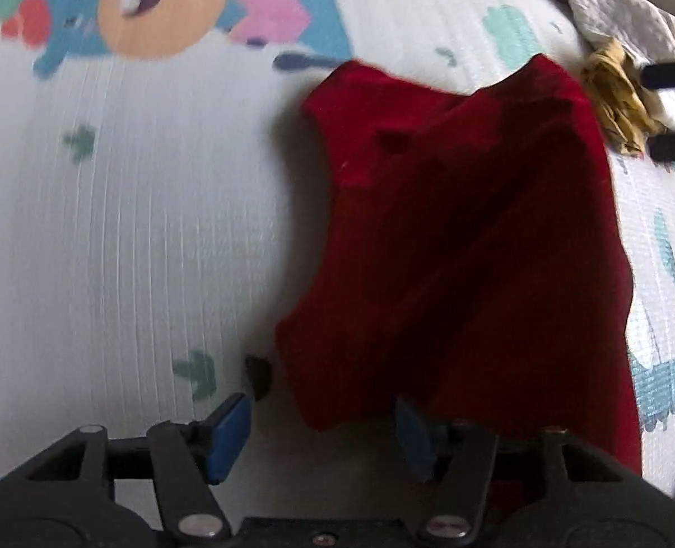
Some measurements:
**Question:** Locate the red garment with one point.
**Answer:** (463, 237)

